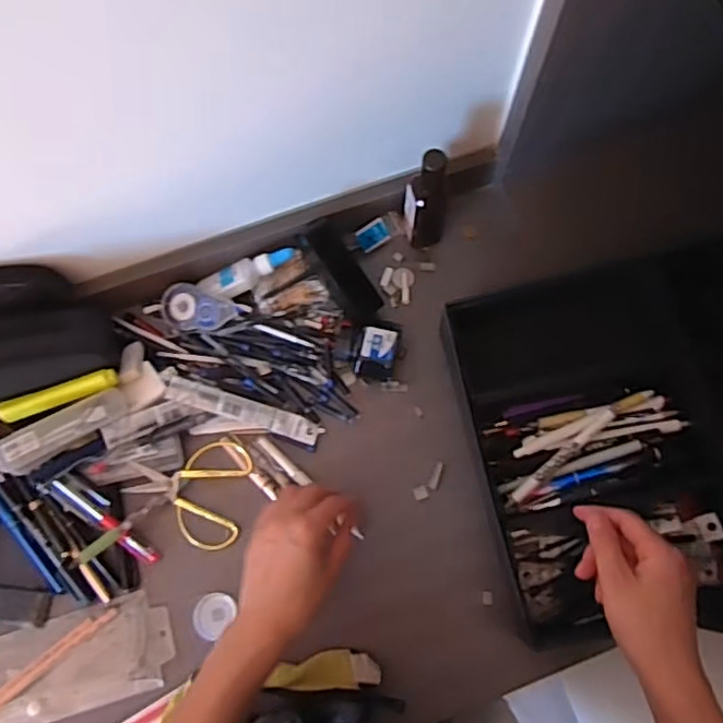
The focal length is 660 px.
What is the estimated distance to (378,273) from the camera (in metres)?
0.713

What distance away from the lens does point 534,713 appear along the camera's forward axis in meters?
1.219

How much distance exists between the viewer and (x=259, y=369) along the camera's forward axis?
0.671 metres

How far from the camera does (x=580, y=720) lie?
1.177 metres

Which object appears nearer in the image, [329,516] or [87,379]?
[329,516]

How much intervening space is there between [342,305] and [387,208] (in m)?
0.113

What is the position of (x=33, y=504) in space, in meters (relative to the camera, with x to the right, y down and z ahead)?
(-0.300, 0.130, 0.606)

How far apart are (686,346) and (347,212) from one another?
1.139ft

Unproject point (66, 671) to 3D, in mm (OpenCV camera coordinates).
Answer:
(-269, 282, 603)

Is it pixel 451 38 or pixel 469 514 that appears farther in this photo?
pixel 469 514

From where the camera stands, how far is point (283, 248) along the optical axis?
678 mm

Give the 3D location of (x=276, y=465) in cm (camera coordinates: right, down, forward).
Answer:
(-8.3, 10.2, 64.9)

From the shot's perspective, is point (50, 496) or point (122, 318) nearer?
point (50, 496)

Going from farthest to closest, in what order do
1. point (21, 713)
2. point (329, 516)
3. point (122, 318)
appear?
point (122, 318), point (21, 713), point (329, 516)

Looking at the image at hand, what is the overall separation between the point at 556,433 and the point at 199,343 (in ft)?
1.174

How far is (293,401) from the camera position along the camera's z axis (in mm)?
667

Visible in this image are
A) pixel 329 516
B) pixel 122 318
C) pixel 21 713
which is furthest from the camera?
pixel 122 318

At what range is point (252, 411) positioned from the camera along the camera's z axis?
65.3 cm

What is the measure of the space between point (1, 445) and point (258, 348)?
0.810 feet

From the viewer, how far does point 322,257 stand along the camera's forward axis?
663 millimetres

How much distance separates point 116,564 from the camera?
24.52 inches

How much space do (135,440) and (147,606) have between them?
154 mm

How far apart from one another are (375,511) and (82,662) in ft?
0.987
